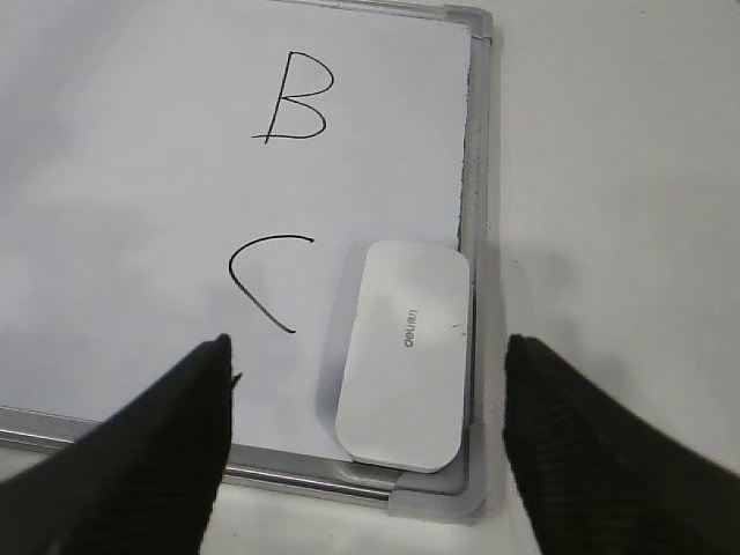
estimated width of the eraser seen at 405,352:
6.0 cm
nearer item, the blackboard seen at 116,174 vs the eraser seen at 405,352:
the eraser
